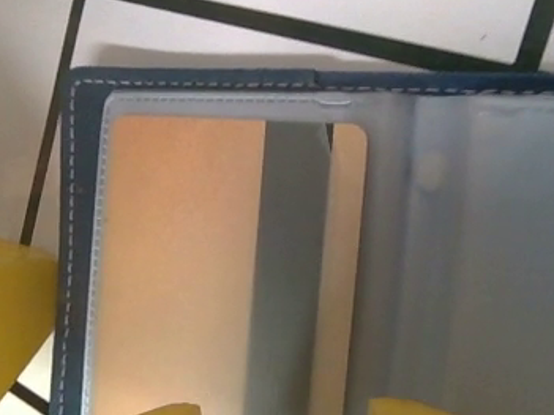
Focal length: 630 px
the tan card @ 179,262 distance from viewpoint (mm)	123
